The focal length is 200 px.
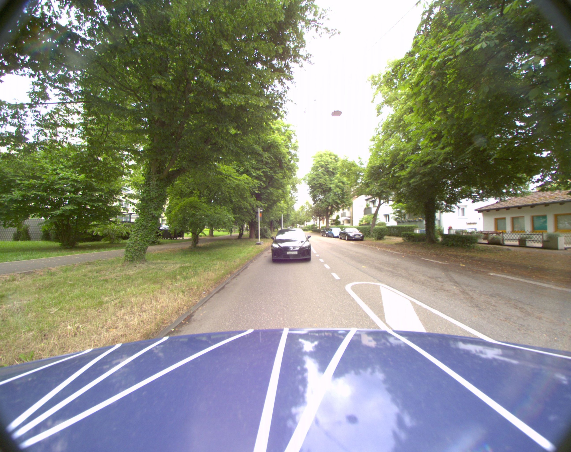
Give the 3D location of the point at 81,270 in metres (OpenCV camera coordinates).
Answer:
(-6.93, 1.42, 6.77)

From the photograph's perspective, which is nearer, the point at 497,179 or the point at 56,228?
the point at 497,179

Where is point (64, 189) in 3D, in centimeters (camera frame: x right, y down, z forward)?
(-1198, -207, 1084)

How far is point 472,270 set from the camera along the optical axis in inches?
283

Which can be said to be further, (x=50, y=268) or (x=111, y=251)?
(x=111, y=251)

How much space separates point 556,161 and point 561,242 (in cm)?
562

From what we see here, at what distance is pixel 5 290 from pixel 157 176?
4419mm

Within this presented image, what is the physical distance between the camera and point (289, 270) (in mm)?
7899

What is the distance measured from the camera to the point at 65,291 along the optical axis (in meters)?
4.42

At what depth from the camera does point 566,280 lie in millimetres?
5814

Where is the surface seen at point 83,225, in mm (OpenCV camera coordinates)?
(-13902, -163, 13742)

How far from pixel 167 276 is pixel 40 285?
110 inches

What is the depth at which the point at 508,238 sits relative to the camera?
1538cm

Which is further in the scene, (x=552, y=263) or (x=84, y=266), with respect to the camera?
(x=552, y=263)

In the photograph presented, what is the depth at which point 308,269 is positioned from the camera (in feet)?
26.2

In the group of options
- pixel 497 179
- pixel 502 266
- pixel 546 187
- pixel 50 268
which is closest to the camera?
pixel 50 268

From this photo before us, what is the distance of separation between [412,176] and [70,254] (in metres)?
18.7

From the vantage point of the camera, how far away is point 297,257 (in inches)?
330

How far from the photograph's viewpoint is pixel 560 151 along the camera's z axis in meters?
7.77

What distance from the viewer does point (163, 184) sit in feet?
20.3

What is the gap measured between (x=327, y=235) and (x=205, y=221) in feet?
76.8

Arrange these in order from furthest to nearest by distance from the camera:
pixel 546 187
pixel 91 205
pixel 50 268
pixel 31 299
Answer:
pixel 91 205 → pixel 546 187 → pixel 50 268 → pixel 31 299

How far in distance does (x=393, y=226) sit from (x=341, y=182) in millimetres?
13470
